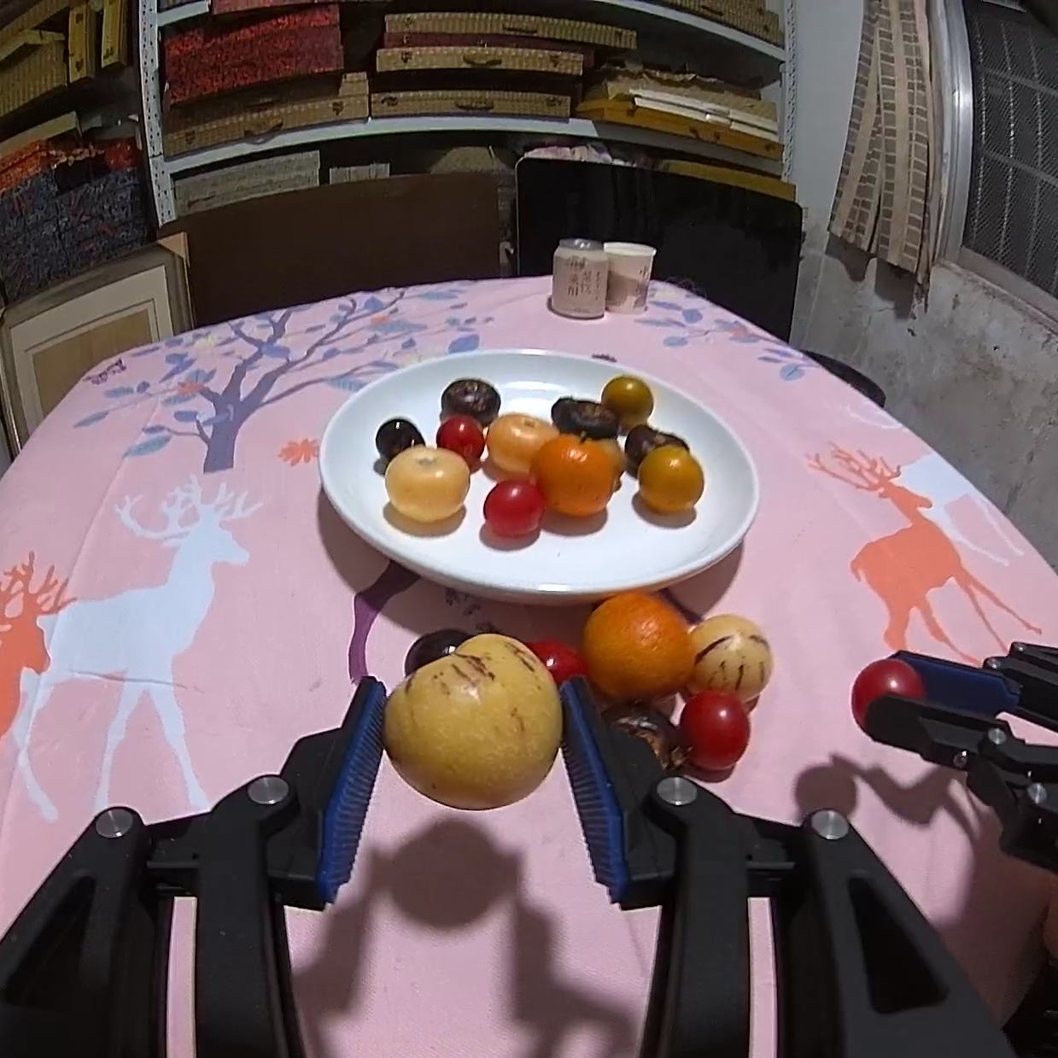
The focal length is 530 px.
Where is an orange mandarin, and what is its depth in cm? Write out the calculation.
Pixel: (575, 475)
Opposite edges: (532, 466), (615, 489)
Size in the image = sqrt((615 - 532)**2 + (489 - 466)**2) = 86 px
True size ~ 4.5 cm
Distance = focal length * true size / size in the image = 530 * 4.5 / 86 = 27.7 cm
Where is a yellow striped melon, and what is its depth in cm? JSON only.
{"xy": [475, 722], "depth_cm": 10.0}
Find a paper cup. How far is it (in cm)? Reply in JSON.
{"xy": [628, 276], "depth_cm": 54.5}
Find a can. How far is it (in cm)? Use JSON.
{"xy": [577, 276], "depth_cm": 52.6}
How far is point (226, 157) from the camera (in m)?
0.923
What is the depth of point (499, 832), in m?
0.171
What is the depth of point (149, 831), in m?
0.068
